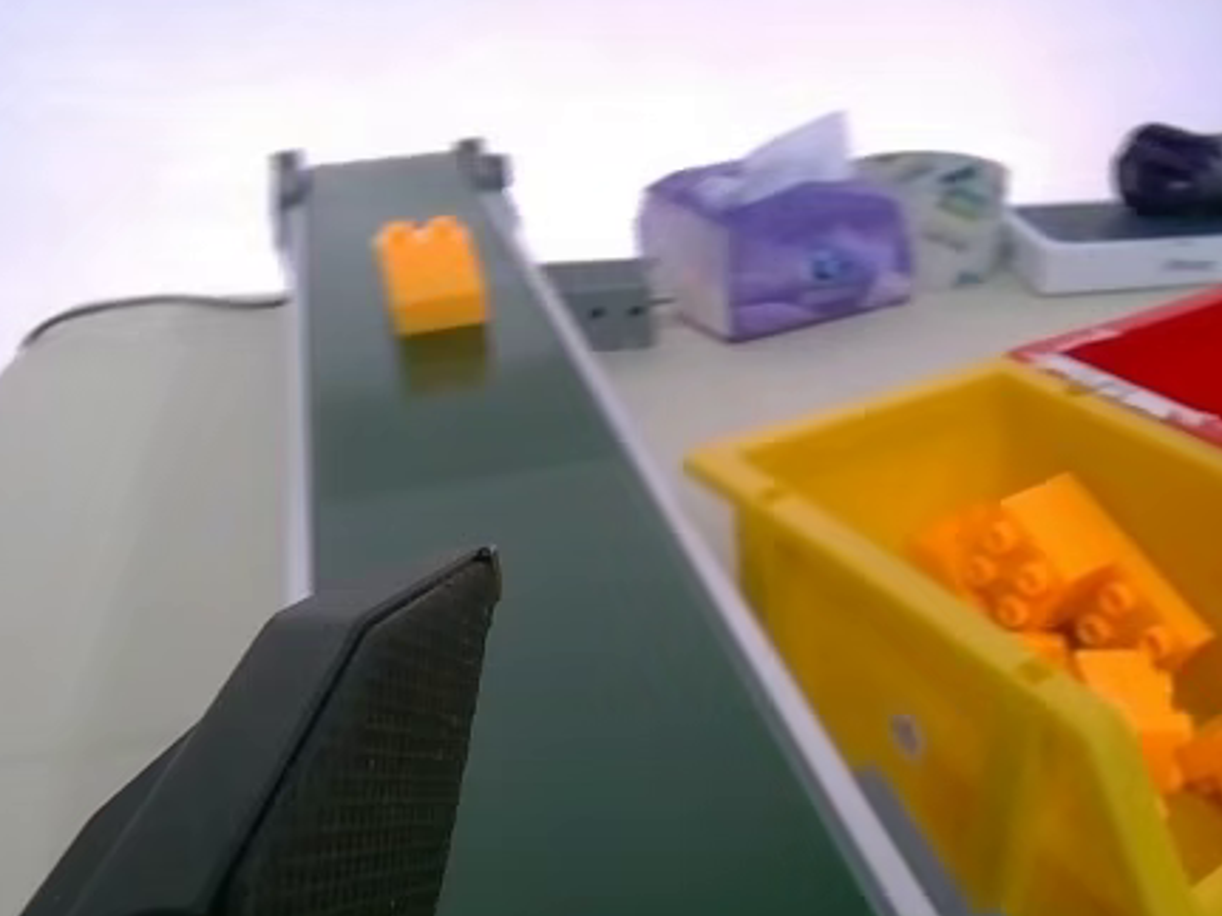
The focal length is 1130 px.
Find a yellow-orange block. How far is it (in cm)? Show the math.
Pixel: (429, 267)
Endpoints: (382, 282), (477, 266)
Apparent size = sqrt((477 - 382)^2 + (282 - 266)^2) = 96 px
True size ≈ 3.3 cm
Depth = focal length * true size / apparent size = 1130 * 3.3 / 96 = 38.8 cm
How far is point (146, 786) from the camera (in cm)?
6.4
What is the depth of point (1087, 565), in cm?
31.0
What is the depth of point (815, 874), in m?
0.173
